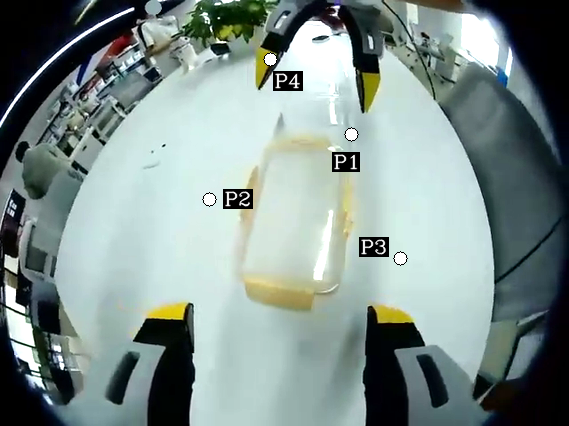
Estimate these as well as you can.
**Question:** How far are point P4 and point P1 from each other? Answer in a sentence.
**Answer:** That's roughly 15.5cm.

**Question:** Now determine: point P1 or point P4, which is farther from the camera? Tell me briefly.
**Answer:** Point P1, by depth.

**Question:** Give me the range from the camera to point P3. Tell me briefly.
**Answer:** Maybe 16.1cm.

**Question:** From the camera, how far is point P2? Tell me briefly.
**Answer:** Approximately 23.6cm.

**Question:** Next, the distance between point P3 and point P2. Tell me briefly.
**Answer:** Best guess: 23.9cm.

